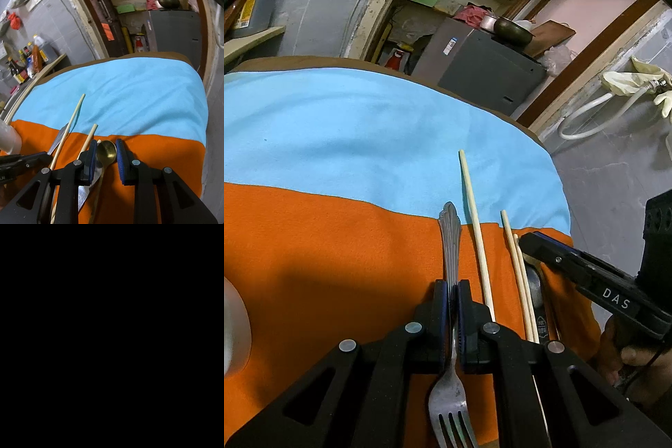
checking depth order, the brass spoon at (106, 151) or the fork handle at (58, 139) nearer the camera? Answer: brass spoon
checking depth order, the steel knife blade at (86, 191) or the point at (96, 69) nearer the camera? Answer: steel knife blade at (86, 191)
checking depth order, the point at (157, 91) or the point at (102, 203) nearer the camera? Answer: point at (102, 203)
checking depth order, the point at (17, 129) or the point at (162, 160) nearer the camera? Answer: point at (162, 160)
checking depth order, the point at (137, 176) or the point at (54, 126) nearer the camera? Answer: point at (137, 176)
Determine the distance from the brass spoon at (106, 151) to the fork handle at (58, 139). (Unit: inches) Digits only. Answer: 3
